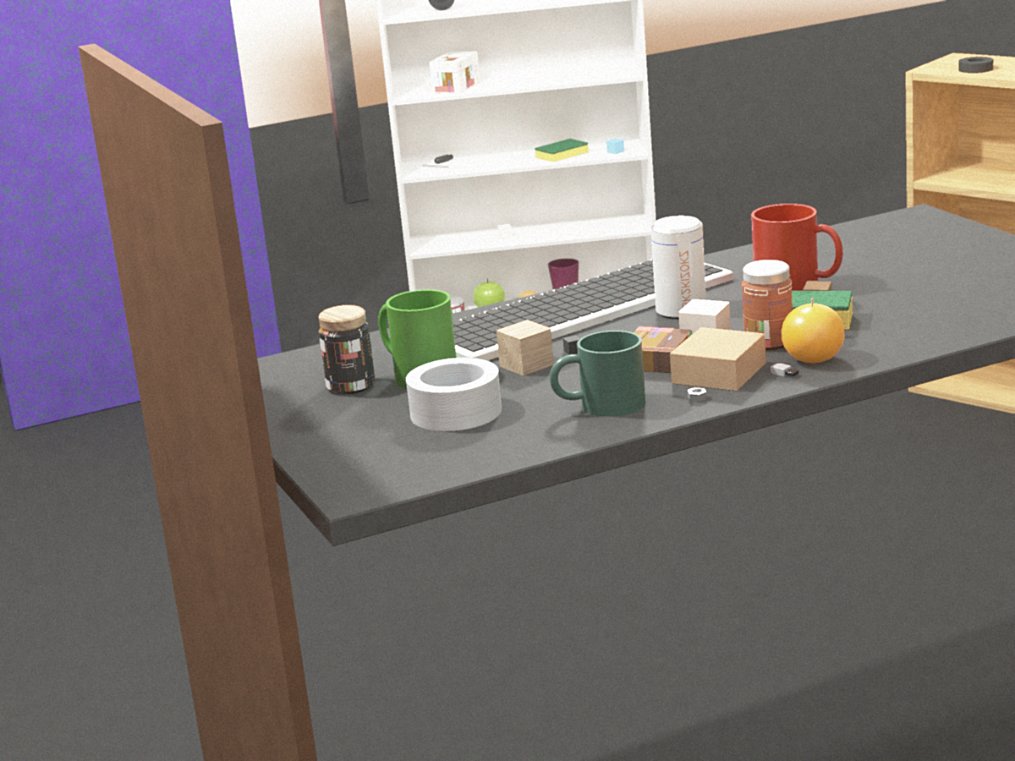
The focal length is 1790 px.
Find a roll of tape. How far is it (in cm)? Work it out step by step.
Location: (453, 394)
Opposite edges: (409, 399), (499, 389)
Apparent size = √((499 - 409)² + (399 - 389)²) = 91 px
Real size ≈ 10.4 cm
Depth = focal length × real size / apparent size = 1790 × 10.4 / 91 = 204.6 cm
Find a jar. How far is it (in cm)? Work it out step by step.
Location: (766, 300)
Opposite edges: (767, 260), (767, 349)
Apparent size = 349 - 260 = 89 px
Real size ≈ 10.8 cm
Depth = focal length × real size / apparent size = 1790 × 10.8 / 89 = 217.2 cm
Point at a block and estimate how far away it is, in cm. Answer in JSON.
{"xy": [571, 344], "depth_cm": 223.7}
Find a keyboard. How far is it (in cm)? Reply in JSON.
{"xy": [569, 308], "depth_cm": 235.6}
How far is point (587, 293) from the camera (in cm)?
240.4
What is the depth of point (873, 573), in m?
3.014
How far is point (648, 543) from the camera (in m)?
3.193
